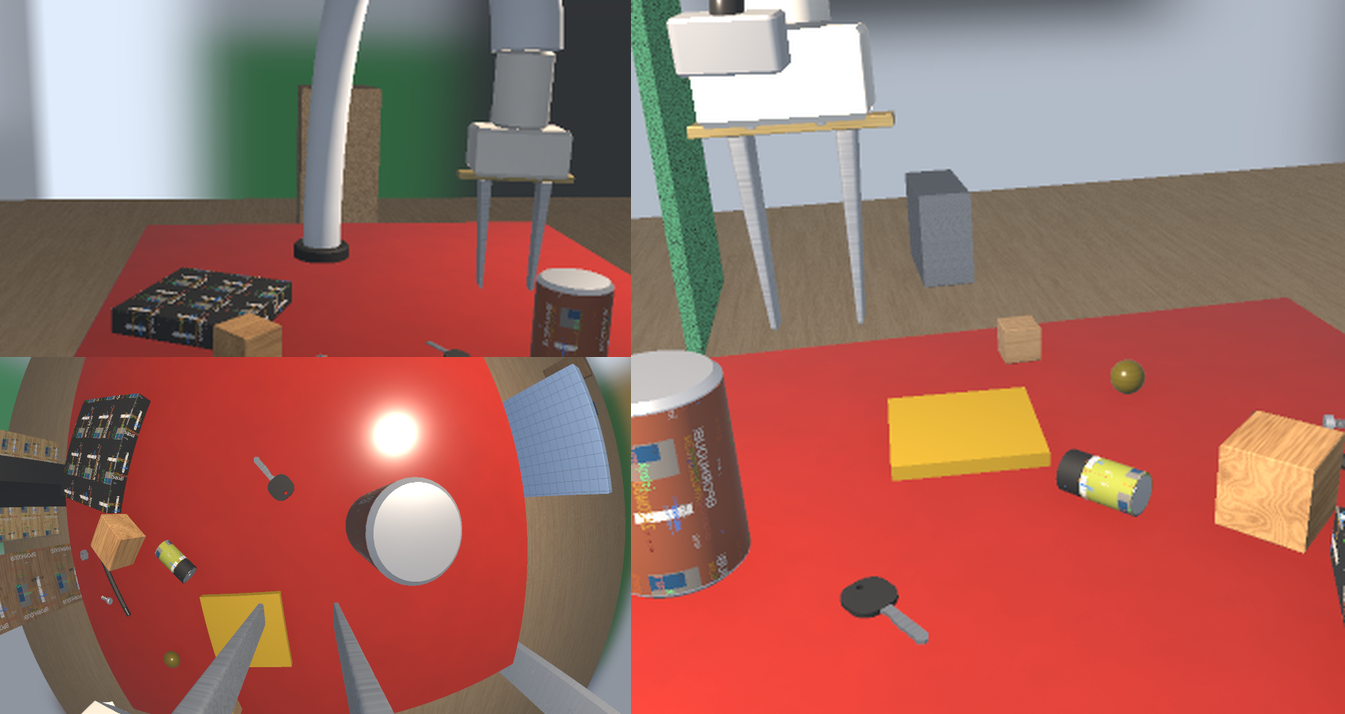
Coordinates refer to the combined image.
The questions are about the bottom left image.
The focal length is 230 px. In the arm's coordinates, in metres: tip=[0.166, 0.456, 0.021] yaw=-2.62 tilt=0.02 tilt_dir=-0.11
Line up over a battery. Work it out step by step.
Battery: pixel (175, 561)
Going straight down, the gripper lands at: (305, 571)
Error right in the picture ≈ -0.148 m
Error up in the picture ≈ 0.016 m
Picture right, in the arm's axes = (cos(yaw), sin(yaw)) = (cos(-2.62), sin(-2.62)) = (-0.867, -0.498)
Picture up, in the arm's axes = (-sin(yaw), cos(yaw)) = (0.498, -0.867)
Move = error right × picture right + error up × picture up = -0.148 × (-0.867, -0.498) + 0.016 × (0.498, -0.867) = (0.136, 0.060) m
Goal = tip + move = (0.166, 0.456) + (0.136, 0.060) = (0.302, 0.516) m
Length of the move = √(0.136² + 0.060²) = 0.149 m
Lined up before the move (within 0.02 m)? 0.149 ≥ 0.02, so no
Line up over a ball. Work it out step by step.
Ball: pixel (171, 659)
Going straight down, the gripper lands at: (305, 571)
Error right in the picture ≈ -0.190 m
Error up in the picture ≈ -0.126 m
Picture right, in the arm's axes = (cos(yaw), sin(yaw)) = (cos(-2.62), sin(-2.62)) = (-0.867, -0.498)
Picture up, in the arm's axes = (-sin(yaw), cos(yaw)) = (0.498, -0.867)
Move = error right × picture right + error up × picture up = -0.190 × (-0.867, -0.498) + (-0.126) × (0.498, -0.867) = (0.102, 0.204) m
Goal = tip + move = (0.166, 0.456) + (0.102, 0.204) = (0.268, 0.660) m
Length of the move = √(0.102² + 0.204²) = 0.228 m
Lined up before the move (within 0.02 m)? 0.228 ≥ 0.02, so no
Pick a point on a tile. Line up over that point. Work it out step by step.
Tile: pixel (235, 612)
Going straight down, the gripper lands at: (305, 571)
Error right in the picture ≈ -0.084 m
Error up in the picture ≈ -0.048 m
Picture right, in the arm's axes = (cos(yaw), sin(yaw)) = (cos(-2.62), sin(-2.62)) = (-0.867, -0.498)
Picture up, in the arm's axes = (-sin(yaw), cos(yaw)) = (0.498, -0.867)
Move = error right × picture right + error up × picture up = -0.084 × (-0.867, -0.498) + (-0.048) × (0.498, -0.867) = (0.049, 0.083) m
Goal = tip + move = (0.166, 0.456) + (0.049, 0.083) = (0.215, 0.539) m
Length of the move = √(0.049² + 0.083²) = 0.096 m
Lined up before the move (within 0.02 m)? 0.096 ≥ 0.02, so no
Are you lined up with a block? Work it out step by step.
Block: pixel (117, 540)
Going straight down, the gripper lands at: (305, 571)
Error right in the picture ≈ -0.220 m
Error up in the picture ≈ 0.042 m
Picture right, in the arm's axes = (cos(yaw), sin(yaw)) = (cos(-2.62), sin(-2.62)) = (-0.867, -0.498)
Picture up, in the arm's axes = (-sin(yaw), cos(yaw)) = (0.498, -0.867)
Move = error right × picture right + error up × picture up = -0.220 × (-0.867, -0.498) + 0.042 × (0.498, -0.867) = (0.212, 0.073) m
Goal = tip + move = (0.166, 0.456) + (0.212, 0.073) = (0.378, 0.529) m
Length of the move = √(0.212² + 0.073²) = 0.224 m
Lined up (within 0.02 m)? 0.224 ≥ 0.02, so no
